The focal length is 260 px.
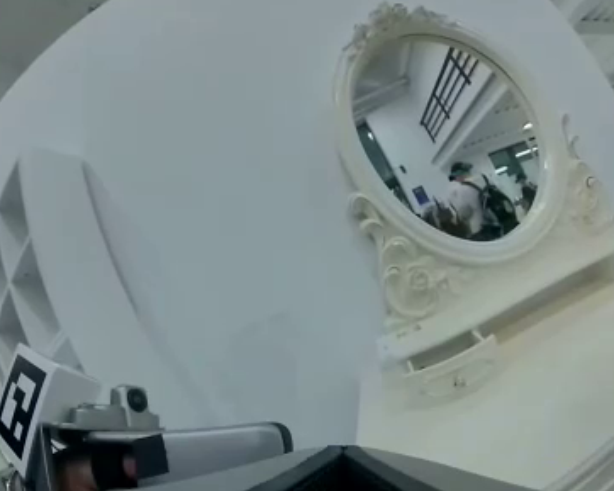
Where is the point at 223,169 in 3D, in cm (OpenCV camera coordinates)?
(-22.6, -20.9, 71.0)

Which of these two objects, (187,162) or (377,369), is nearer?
(377,369)

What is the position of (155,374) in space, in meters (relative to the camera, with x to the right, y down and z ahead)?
(-0.489, 0.367, 0.688)

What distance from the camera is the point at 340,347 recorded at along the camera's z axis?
24.26 inches

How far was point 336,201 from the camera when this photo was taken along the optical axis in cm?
63.4

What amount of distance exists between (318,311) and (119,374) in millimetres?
598

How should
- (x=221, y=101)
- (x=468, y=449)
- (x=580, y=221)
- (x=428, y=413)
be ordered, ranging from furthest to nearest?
(x=221, y=101)
(x=580, y=221)
(x=428, y=413)
(x=468, y=449)

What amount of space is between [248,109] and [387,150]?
38.3 cm

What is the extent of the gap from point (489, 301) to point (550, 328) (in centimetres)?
14.2

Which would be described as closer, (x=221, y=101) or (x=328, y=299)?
(x=328, y=299)

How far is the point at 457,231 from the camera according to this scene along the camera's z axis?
548 mm

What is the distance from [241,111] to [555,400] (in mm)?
908

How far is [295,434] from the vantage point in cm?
63.2

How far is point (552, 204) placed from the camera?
0.46 m

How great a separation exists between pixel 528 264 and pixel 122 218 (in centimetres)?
116.9

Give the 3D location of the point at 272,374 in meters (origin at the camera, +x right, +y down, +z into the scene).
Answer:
(-0.108, 0.353, 0.656)

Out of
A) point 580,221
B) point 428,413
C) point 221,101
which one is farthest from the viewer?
point 221,101

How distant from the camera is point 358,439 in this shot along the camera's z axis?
0.37 m

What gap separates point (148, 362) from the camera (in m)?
0.69

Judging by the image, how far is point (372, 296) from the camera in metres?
0.60

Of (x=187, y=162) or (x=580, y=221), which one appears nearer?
(x=580, y=221)

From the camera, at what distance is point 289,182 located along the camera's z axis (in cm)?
66.4

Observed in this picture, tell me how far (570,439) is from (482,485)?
0.909 ft
